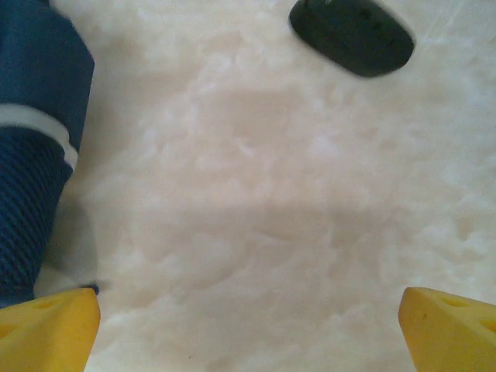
Operator: How far in front of the end effector tip, along its axis, is the student bag near column 31, row 155?
(a) 62 mm
(b) 23 mm
(c) 102 mm
(d) 37 mm
Robot: (a) 62 mm
Operator: Side of the black mouse near column 353, row 35 with respect to the end effector: left or right?
(a) right
(b) left
Robot: (a) right
Operator: Does reaching the student bag near column 31, row 155 mean moving the hand left or right?
(a) left
(b) right
Robot: (a) left
Operator: How far is the black mouse near column 353, row 35 from where the picture was taken?
(a) 215 mm
(b) 415 mm
(c) 111 mm
Robot: (a) 215 mm
Operator: Find how much the black mouse near column 353, row 35 is above or below the end effector axis, per the wrist camera.
(a) 78 mm down
(b) 78 mm up
Robot: (b) 78 mm up
